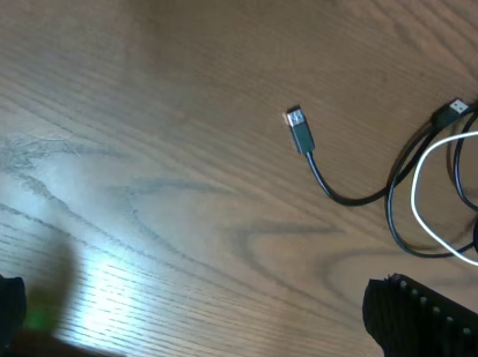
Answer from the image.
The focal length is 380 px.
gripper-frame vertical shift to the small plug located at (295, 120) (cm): down: 3.9
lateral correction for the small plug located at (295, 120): right
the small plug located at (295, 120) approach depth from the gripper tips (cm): 24.1
